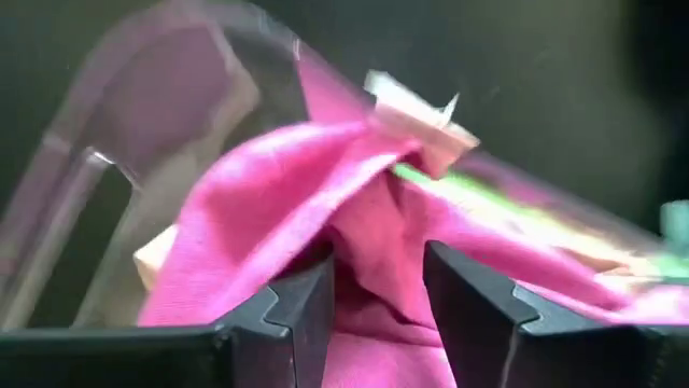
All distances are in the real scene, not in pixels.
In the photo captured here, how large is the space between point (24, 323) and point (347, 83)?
223mm

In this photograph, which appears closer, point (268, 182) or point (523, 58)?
point (268, 182)

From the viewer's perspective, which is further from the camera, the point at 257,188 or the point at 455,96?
the point at 455,96

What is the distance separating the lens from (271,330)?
0.182 ft

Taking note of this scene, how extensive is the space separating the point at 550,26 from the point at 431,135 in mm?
132

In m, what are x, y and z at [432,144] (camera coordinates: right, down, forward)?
(0.025, -0.015, 0.108)

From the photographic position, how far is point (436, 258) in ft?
0.307

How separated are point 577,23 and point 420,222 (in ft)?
0.517

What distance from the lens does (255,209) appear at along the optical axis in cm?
10.7

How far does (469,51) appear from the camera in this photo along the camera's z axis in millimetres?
184

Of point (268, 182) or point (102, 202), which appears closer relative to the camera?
point (268, 182)

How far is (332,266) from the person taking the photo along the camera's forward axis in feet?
0.302

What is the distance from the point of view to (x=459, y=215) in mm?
109

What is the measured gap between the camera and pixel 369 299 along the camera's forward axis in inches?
4.44

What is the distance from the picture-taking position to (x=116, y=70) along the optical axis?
189mm

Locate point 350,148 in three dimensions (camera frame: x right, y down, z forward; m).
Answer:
(0.000, -0.014, 0.108)

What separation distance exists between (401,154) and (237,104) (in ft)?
0.388
